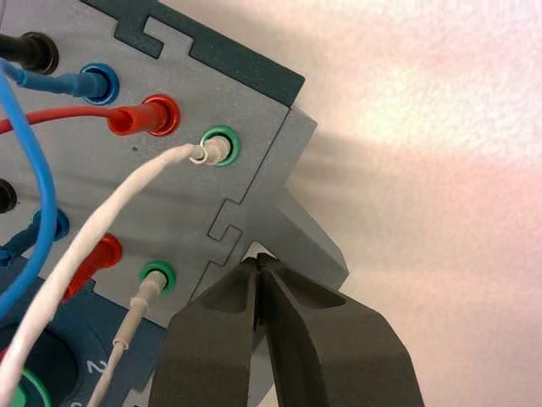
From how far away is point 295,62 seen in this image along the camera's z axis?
0.593 ft

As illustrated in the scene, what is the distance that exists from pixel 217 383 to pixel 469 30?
186 mm

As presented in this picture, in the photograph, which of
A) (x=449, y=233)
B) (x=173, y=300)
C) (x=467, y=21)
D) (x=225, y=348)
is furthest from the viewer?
(x=449, y=233)

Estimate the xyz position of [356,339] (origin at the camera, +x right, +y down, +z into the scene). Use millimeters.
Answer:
(17, 28, 76)

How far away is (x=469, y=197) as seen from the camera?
7.80 inches

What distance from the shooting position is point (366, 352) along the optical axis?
0.074 meters

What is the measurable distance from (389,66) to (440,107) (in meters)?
0.032

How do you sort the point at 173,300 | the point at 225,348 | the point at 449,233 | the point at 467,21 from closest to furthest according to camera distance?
the point at 225,348 < the point at 173,300 < the point at 467,21 < the point at 449,233

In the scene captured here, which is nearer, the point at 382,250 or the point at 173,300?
the point at 173,300

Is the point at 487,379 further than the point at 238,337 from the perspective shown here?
Yes

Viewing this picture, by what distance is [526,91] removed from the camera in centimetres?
18.1

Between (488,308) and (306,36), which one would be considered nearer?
(306,36)

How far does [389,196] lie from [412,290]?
0.060m

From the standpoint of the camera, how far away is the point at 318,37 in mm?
177

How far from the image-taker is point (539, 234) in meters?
0.203

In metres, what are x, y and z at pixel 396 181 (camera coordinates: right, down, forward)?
(0.066, -0.011, 0.197)

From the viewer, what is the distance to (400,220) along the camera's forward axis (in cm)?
20.4

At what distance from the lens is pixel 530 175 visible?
19.4 centimetres

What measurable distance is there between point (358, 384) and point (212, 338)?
30 millimetres

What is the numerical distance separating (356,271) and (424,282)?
0.038 m

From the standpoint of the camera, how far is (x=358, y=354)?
73mm

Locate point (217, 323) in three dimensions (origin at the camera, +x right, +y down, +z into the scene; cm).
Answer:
(-1.2, 2.7, 7.9)

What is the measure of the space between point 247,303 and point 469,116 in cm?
15.5
